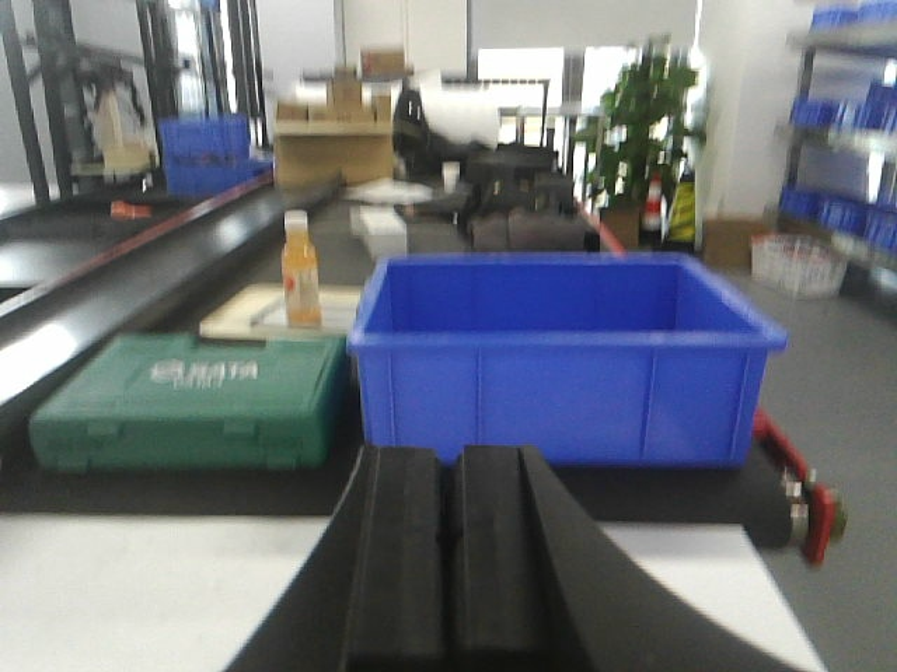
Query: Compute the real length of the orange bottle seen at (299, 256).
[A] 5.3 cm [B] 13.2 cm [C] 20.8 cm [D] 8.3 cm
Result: C
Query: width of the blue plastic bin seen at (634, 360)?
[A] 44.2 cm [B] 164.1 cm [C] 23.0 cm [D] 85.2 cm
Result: A
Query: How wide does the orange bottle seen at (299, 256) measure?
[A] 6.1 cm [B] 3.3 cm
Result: A
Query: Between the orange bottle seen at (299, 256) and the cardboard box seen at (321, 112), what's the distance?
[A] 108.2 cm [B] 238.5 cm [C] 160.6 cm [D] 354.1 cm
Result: C
